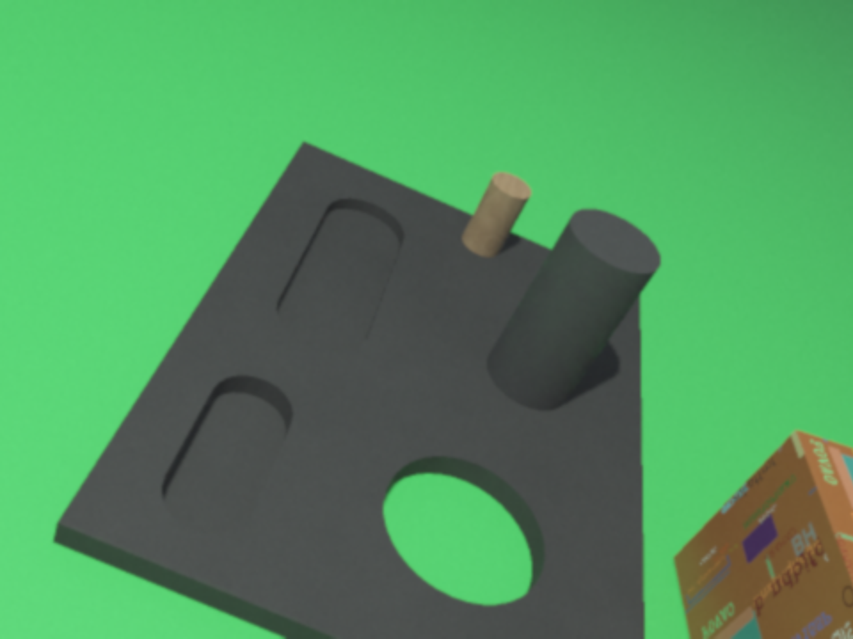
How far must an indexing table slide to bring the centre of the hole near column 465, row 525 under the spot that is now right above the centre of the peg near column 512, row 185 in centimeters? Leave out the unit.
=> 13.9
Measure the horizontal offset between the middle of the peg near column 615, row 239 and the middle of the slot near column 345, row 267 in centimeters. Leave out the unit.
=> 7.2
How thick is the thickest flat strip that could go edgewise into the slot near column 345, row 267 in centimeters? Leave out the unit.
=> 3.1
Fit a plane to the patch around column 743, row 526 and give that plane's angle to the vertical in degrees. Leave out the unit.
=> 0
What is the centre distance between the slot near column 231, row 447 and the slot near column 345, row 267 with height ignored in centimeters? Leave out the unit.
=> 9.6
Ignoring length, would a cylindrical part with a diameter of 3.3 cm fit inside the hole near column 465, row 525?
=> Yes.
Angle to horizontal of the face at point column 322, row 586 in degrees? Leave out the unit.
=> 0
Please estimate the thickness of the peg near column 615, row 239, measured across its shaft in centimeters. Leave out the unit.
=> 3.0
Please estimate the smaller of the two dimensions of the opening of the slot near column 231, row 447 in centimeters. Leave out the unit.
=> 2.4
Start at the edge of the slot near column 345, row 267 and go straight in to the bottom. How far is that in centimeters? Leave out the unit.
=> 0.5
